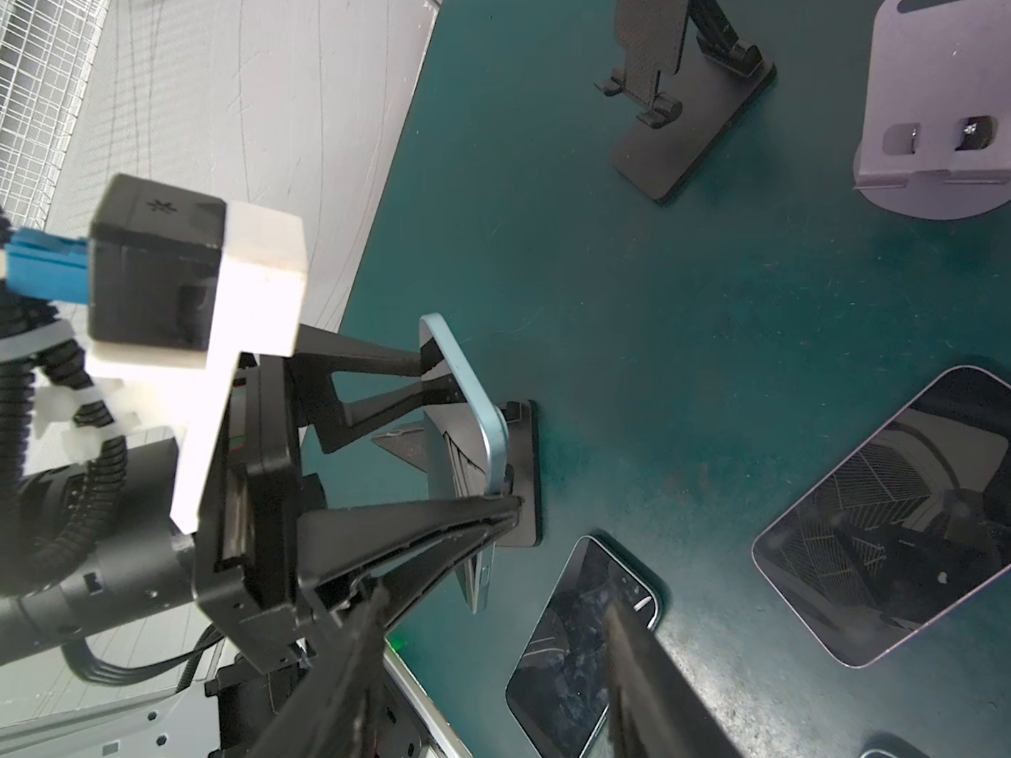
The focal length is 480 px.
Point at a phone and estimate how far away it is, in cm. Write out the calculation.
Location: (556, 689)
Opposite edges: (531, 741), (626, 565)
Span in pixels = sqrt((626 - 531)**2 + (741 - 565)**2) = 200 px
Physical span ~ 14.7 cm
Distance from the camera = focal length * physical span / span in pixels = 480 * 14.7 / 200 = 35.3 cm
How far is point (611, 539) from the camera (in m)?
0.352
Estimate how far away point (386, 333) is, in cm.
60.1
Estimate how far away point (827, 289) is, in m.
0.294
